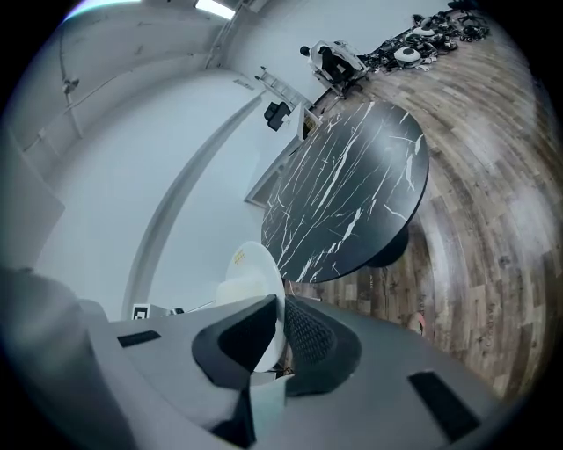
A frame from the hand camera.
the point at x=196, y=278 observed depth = 39.5 in
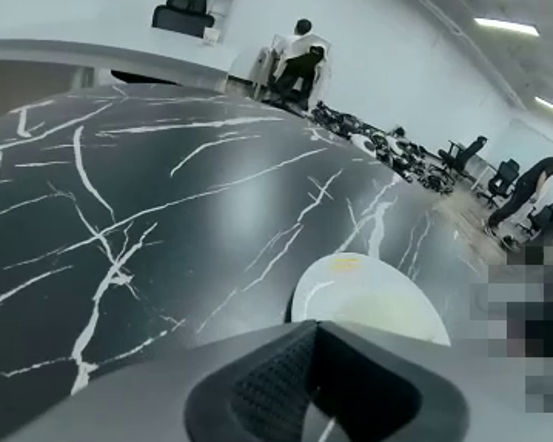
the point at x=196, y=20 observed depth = 59.7 in
